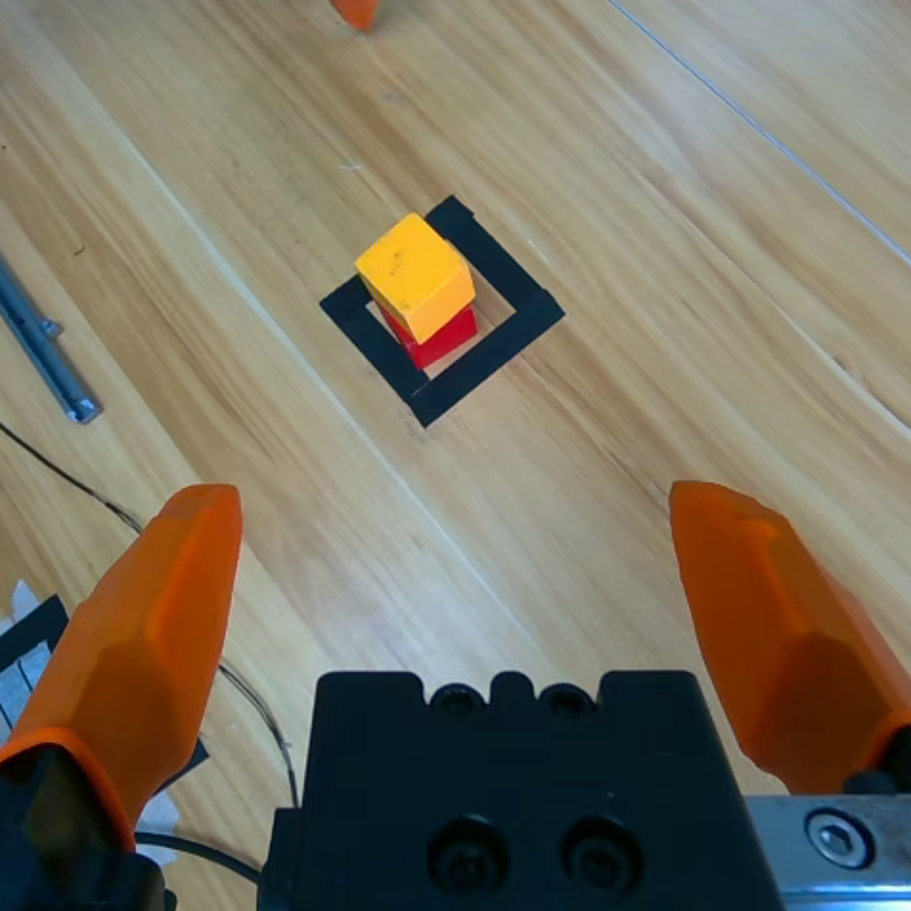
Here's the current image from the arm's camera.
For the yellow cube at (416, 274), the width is 5.1 cm.
